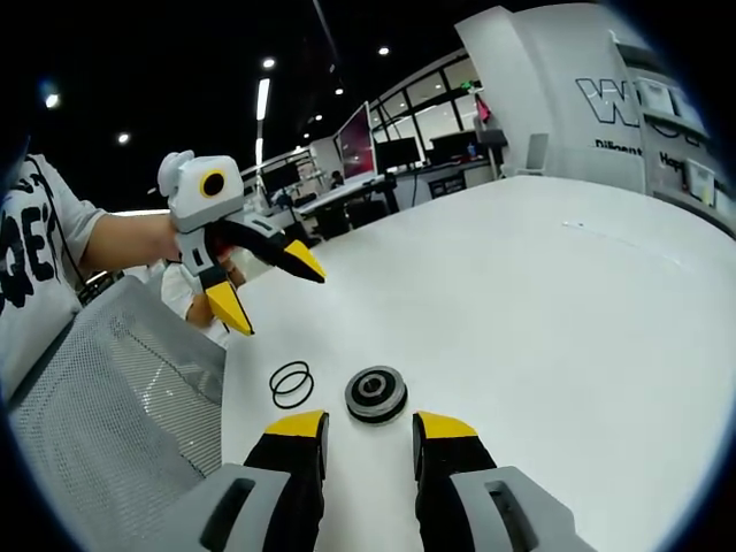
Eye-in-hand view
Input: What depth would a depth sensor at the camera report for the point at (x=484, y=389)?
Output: about 5.7 in
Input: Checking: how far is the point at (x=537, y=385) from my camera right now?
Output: about 5.1 in
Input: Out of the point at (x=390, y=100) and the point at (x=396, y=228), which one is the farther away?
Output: the point at (x=390, y=100)
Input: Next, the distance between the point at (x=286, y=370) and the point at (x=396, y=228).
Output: about 16.6 in
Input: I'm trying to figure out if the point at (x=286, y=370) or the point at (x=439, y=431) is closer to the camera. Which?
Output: the point at (x=439, y=431)
